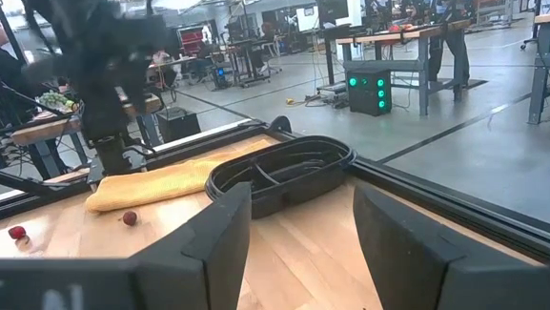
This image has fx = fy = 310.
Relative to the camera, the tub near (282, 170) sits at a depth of 54 centimetres.
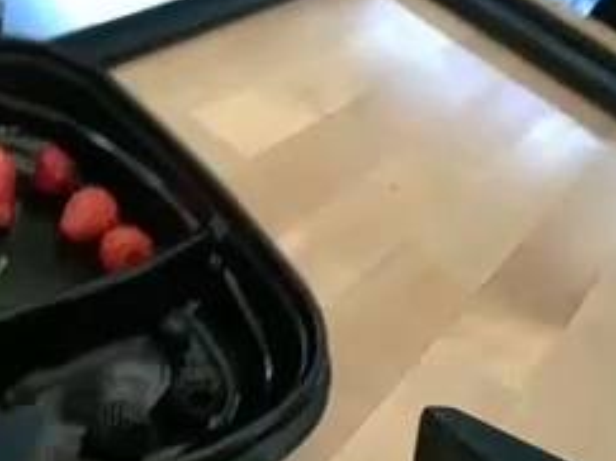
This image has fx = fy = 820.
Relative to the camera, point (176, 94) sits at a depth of 49 centimetres.
